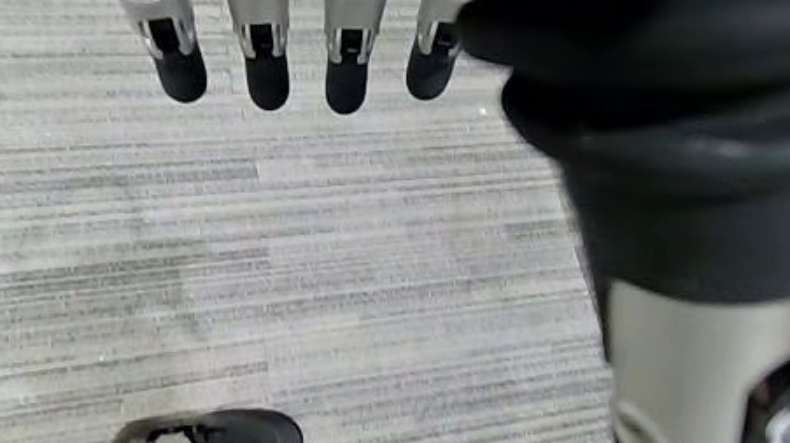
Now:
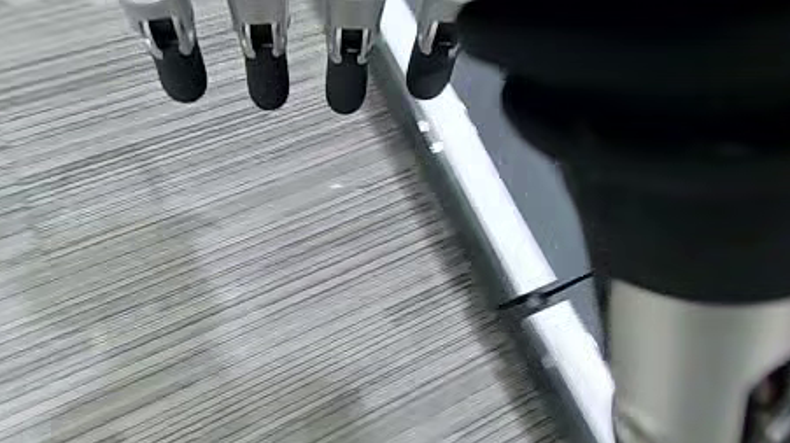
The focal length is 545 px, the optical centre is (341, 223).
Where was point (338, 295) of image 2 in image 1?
[473, 198]
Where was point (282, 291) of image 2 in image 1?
[426, 180]
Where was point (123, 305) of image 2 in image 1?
[294, 149]
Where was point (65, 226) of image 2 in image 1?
hidden
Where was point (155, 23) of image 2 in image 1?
on the gripper
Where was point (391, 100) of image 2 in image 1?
hidden
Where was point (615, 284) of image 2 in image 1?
on the gripper
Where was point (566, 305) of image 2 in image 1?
hidden
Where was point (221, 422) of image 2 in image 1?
[354, 267]
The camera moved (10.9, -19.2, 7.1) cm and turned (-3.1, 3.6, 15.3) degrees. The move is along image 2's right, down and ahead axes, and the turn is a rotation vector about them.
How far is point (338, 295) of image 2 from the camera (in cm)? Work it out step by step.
Match in image 1: (473, 198)
Lens distortion: small
Corrected for the turn = (473, 198) rotated by (3.1, -3.6, -15.3) degrees = (423, 140)
Disparity in y = 140 - 295 = -155 px
Pixels from centre = 140 - 223 = -83 px
Depth = (focal length * move down - pixels from centre * move ahead) / disparity = (545 * (-19.2) - (-83) * 7.1) / (-155) = (-10464 - (-589.3)) / (-155) = -9874.7 / (-155) = 63.7 cm
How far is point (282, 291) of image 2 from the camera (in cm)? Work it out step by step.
Match in image 1: (426, 180)
Lens distortion: small
Corrected for the turn = (426, 180) rotated by (3.1, -3.6, -15.3) degrees = (374, 135)
Disparity in y = 135 - 291 = -156 px
Pixels from centre = 135 - 223 = -88 px
Depth = (focal length * move down - pixels from centre * move ahead) / disparity = (545 * (-19.2) - (-88) * 7.1) / (-156) = (-10464 - (-624.8)) / (-156) = -9839.2 / (-156) = 63.1 cm
